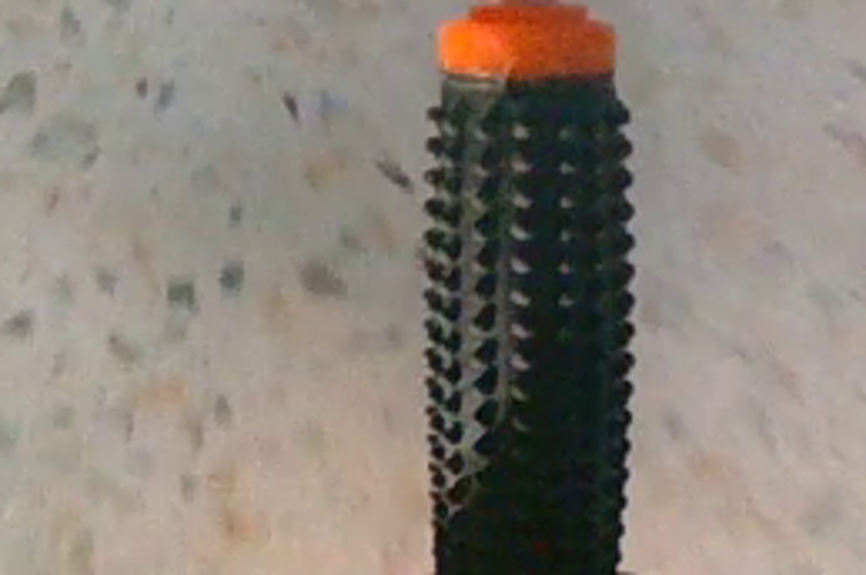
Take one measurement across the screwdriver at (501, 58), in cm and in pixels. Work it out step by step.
Real span ≈ 1.2 cm
Opposite edges: (439, 58), (613, 58)
Apparent span = 613 − 439 = 174 px
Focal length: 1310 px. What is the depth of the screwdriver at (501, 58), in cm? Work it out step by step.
Depth = focal length × real span / apparent span = 1310 × 1.2 / 174 = 9.0 cm
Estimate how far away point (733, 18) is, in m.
0.114
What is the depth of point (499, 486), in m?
0.086
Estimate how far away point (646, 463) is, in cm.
12.3
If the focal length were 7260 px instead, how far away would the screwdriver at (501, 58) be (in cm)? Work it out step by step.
Depth = focal length × real span / apparent span = 7260 × 1.2 / 174 = 50.1 cm
